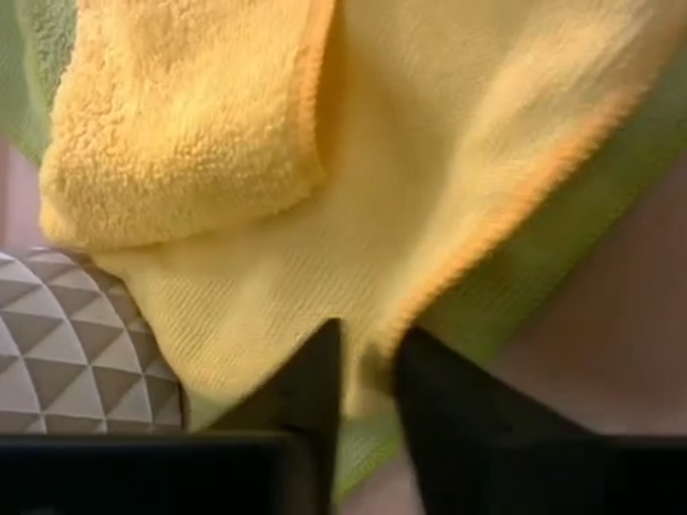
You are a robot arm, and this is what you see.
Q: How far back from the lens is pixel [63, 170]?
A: 14.3 cm
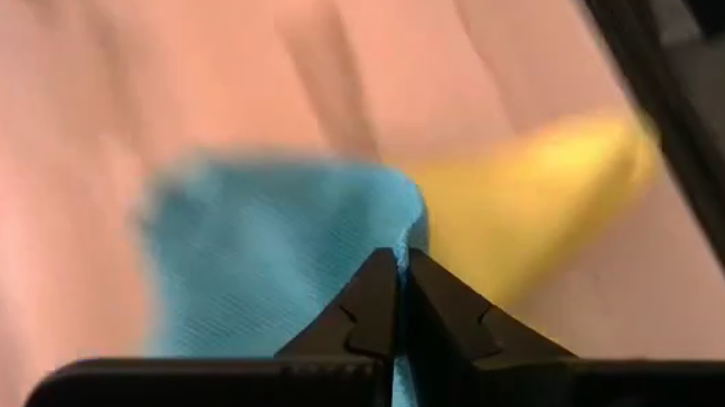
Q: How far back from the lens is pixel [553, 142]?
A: 17.6 cm
